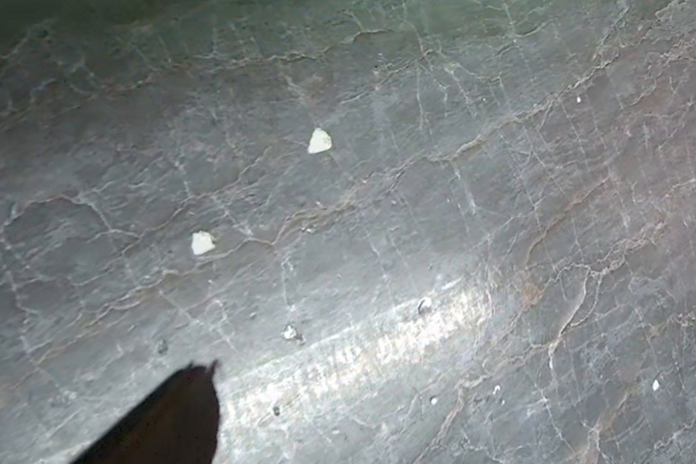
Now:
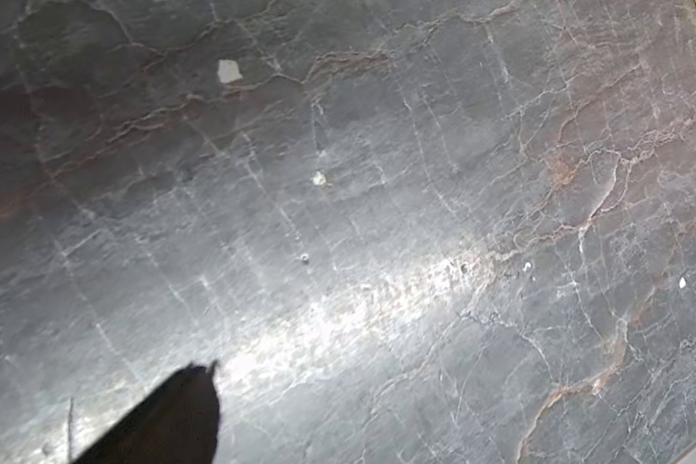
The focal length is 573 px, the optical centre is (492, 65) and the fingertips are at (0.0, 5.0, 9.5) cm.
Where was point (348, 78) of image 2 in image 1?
[317, 233]
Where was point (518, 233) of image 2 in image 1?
[487, 358]
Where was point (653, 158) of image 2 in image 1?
[623, 267]
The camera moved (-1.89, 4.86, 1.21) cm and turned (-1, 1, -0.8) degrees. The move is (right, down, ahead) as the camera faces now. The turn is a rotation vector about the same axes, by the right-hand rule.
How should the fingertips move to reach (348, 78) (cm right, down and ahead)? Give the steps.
Match in image 1: (317, 233)
Lens distortion: small, but non-square pixels can throw off triangulation
Depth ≈ 19.7 cm
Right of the camera = (x - centre x) × depth / focal length = (348 - 492) × 19.7 / 573 = -5.0 cm
Down from the camera = (y - centre y) × depth / focal length = (78 - 65) × 19.7 / 573 = 0.4 cm
From the fingertips = (right, down, depth) - fingertips = (-5.0, 0.4, 19.7) - (0.0, 5.0, 9.5) = (-5.0, -4.6, 10.2) cm
Between the fingers? no
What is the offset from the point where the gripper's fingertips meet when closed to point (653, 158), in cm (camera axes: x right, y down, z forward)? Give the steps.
Match in image 1: (623, 267)
Lens distortion: small, but non-square pixels can throw off triangulation
Depth ≈ 28.1 cm
Right of the camera ≈ 7.9 cm
Down from the camera ≈ 4.3 cm
From the fingertips = (right, down, depth) - fingertips = (7.9, 4.3, 28.1) - (0.0, 5.0, 9.5) = (7.9, -0.7, 18.6) cm
Between the fingers? no
